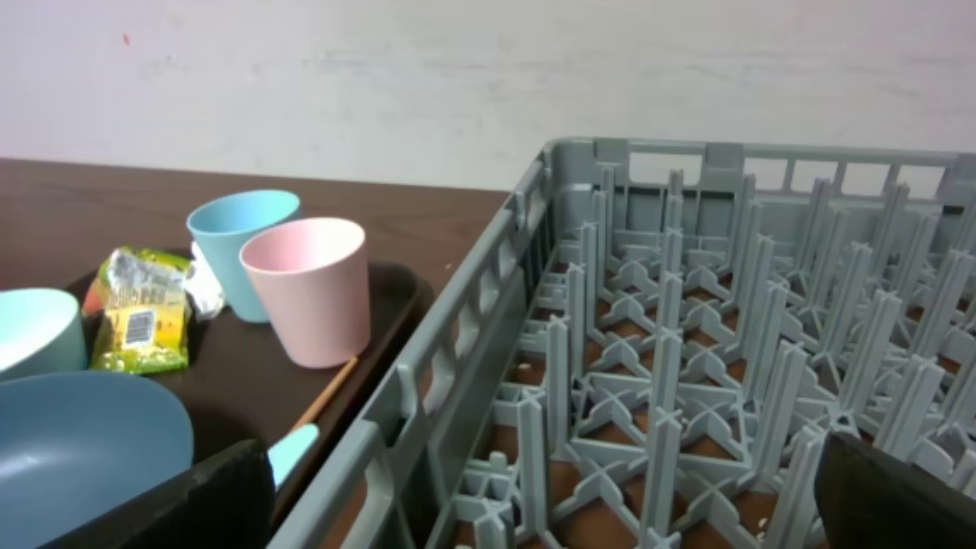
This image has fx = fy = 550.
Is the gap between the fingertips and the light blue cup at [240, 215] smaller than 70cm? Answer yes or no. -> yes
Which way must you shift to be aligned with the bowl at [96, 429]: left or right? -> left
Along the gripper's forward direction, how far do the fingertips have left to the bowl at [96, 429]? Round it. -> 16cm
Would you say the pink cup at [300, 294] is left or right of the gripper? -> left
How far in the gripper's pointing direction does the pink cup at [300, 294] lie beyond the fingertips? Round it. -> 23cm
